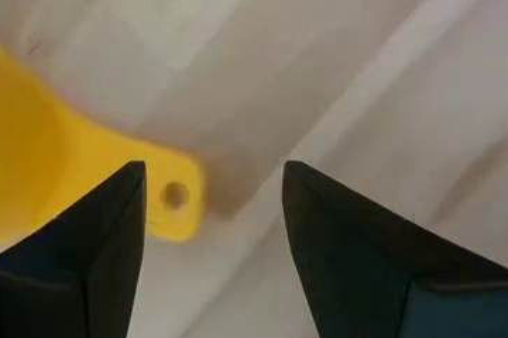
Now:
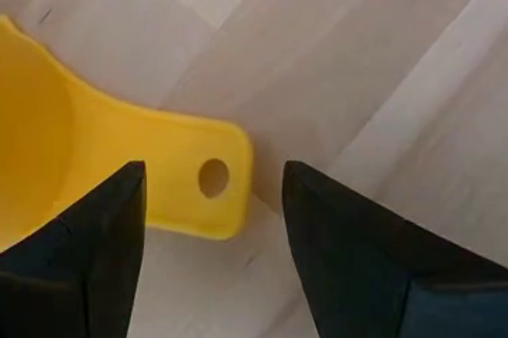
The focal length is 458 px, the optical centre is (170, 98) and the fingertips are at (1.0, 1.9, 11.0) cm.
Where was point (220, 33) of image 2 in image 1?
[182, 76]
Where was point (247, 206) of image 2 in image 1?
[200, 217]
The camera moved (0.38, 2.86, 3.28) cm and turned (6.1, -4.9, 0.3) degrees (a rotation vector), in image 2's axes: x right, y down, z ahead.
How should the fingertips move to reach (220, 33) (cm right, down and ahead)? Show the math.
Match in image 1: (182, 76)
Lens distortion: small
Without the rotation = (182, 76) rotated by (-6.1, 4.9, -0.3) degrees = (221, 125)
Shift in y = 125 - 33 = 92 px
Pixels from centre = 125 - 98 = 27 px
Depth = (focal length × move down - pixels from centre × move ahead) / shift = (458 × 2.86 - 27 × 3.28) / 92 = (1309.88 - 88.56) / 92 = 1221.32 / 92 = 13.3 cm
Right of the camera = (x - centre x) × depth / focal length = (220 - 170) × 13.3 / 458 = 1.5 cm
Down from the camera = (y - centre y) × depth / focal length = (33 - 98) × 13.3 / 458 = -1.9 cm
From the fingertips = (right, down, depth) - fingertips = (1.5, -1.9, 13.3) - (1.0, 1.9, 11.0) = (0.5, -3.8, 2.3) cm
Between the fingers? no
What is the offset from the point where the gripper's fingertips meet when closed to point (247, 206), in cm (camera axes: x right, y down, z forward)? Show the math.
Match in image 1: (200, 217)
Lens distortion: small
Without the rotation = (200, 217) rotated by (-6.1, 4.9, -0.3) degrees = (242, 272)
Shift in y = 272 - 206 = 66 px
Pixels from centre = 272 - 98 = 174 px
Depth = (focal length × move down - pixels from centre × move ahead) / shift = (458 × 2.86 - 174 × 3.28) / 66 = (1309.88 - 570.72) / 66 = 739.16 / 66 = 11.2 cm
Right of the camera = (x - centre x) × depth / focal length = (247 - 170) × 11.2 / 458 = 1.9 cm
Down from the camera = (y - centre y) × depth / focal length = (206 - 98) × 11.2 / 458 = 2.6 cm
From the fingertips = (right, down, depth) - fingertips = (1.9, 2.6, 11.2) - (1.0, 1.9, 11.0) = (0.9, 0.7, 0.2) cm
Between the fingers? yes
